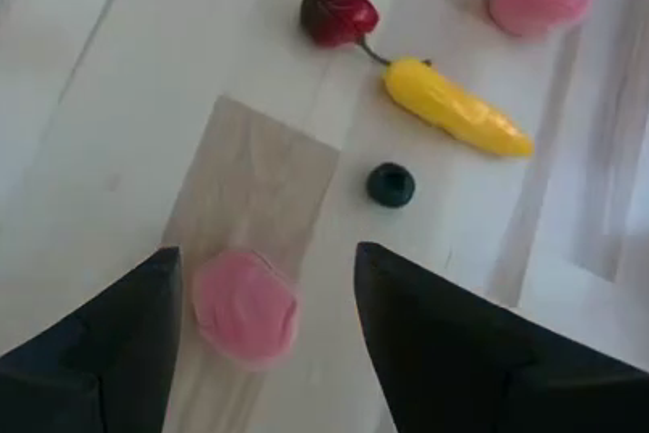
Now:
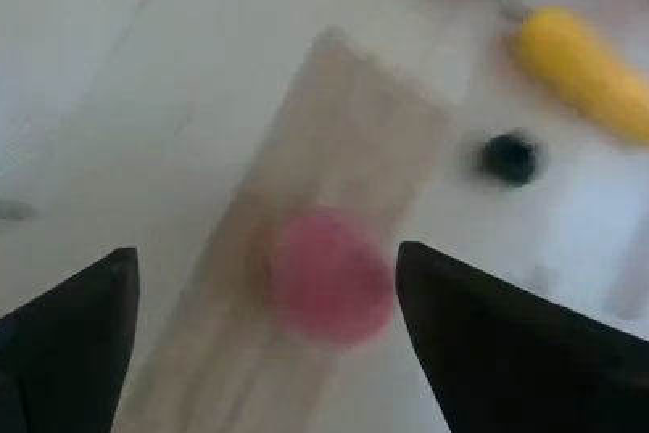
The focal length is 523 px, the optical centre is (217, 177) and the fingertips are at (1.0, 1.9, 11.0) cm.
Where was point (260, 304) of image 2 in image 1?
[192, 334]
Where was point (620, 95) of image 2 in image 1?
[476, 120]
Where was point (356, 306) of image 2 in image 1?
[272, 326]
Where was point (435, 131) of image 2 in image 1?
[326, 167]
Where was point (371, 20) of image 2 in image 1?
[259, 81]
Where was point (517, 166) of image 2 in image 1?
[397, 190]
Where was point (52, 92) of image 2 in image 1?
out of view
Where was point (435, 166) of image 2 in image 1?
[329, 198]
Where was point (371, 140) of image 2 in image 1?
[271, 183]
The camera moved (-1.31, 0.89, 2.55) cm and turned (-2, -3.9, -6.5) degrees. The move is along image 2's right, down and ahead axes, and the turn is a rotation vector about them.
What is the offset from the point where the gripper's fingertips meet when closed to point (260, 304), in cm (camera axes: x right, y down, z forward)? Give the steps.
Same point in image 1: (192, 334)
Lens distortion: small
Without the rotation = (192, 334) rotated by (2, 3.9, 6.5) degrees = (211, 312)
Shift in x = 211 − 260 = -49 px
Pixels from centre = 211 − 217 = -6 px
Depth = (focal length × move right − pixels from centre × move ahead) ÷ shift = (523 × (-1.31) − (-6) × 2.55) ÷ (-49) = (-685.13 − (-15.3)) ÷ (-49) = -669.83 ÷ (-49) = 13.7 cm
Right of the camera = (x − centre x) × depth ÷ focal length = (260 − 217) × 13.7 ÷ 523 = 1.1 cm
Down from the camera = (y − centre y) × depth ÷ focal length = (304 − 177) × 13.7 ÷ 523 = 3.3 cm
From the fingertips = (right, down, depth) − fingertips = (1.1, 3.3, 13.7) − (1.0, 1.9, 11.0) = (0.1, 1.4, 2.7) cm
Would closing now pinch that exact spot? no
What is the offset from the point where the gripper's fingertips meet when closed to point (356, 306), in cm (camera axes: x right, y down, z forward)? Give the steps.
Same point in image 1: (272, 326)
Lens distortion: small
Without the rotation = (272, 326) rotated by (2, 3.9, 6.5) degrees = (291, 315)
Shift in x = 291 − 356 = -65 px
Pixels from centre = 291 − 217 = 74 px
Depth = (focal length × move right − pixels from centre × move ahead) ÷ shift = (523 × (-1.31) − 74 × 2.55) ÷ (-65) = (-685.13 − 188.7) ÷ (-65) = -873.83 ÷ (-65) = 13.4 cm
Right of the camera = (x − centre x) × depth ÷ focal length = (356 − 217) × 13.4 ÷ 523 = 3.6 cm
Down from the camera = (y − centre y) × depth ÷ focal length = (306 − 177) × 13.4 ÷ 523 = 3.3 cm
From the fingertips = (right, down, depth) − fingertips = (3.6, 3.3, 13.4) − (1.0, 1.9, 11.0) = (2.6, 1.4, 2.4) cm
Would closing now pinch that exact spot? no
